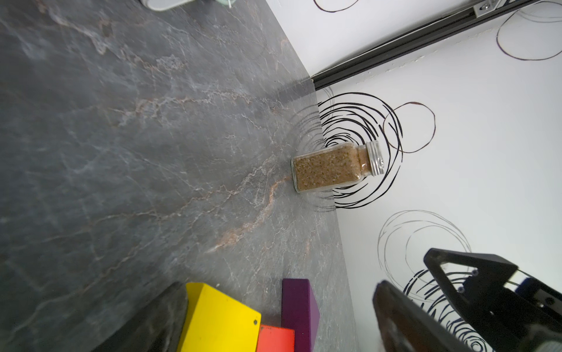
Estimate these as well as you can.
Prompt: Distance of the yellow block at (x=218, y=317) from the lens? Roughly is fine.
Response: 0.11 metres

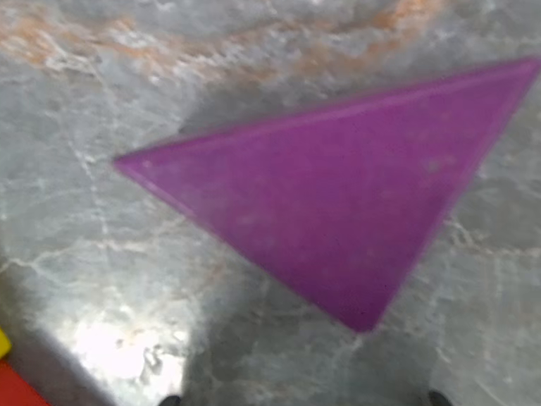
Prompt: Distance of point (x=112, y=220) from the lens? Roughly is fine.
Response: 0.10 metres

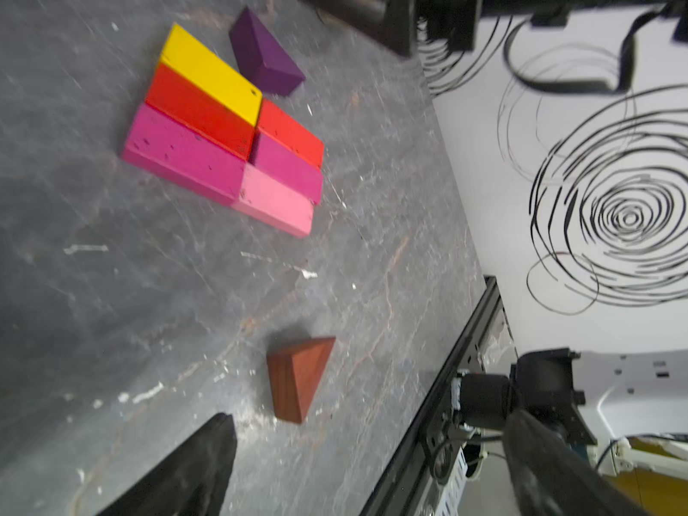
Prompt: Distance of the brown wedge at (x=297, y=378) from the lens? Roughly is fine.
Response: 0.19 metres

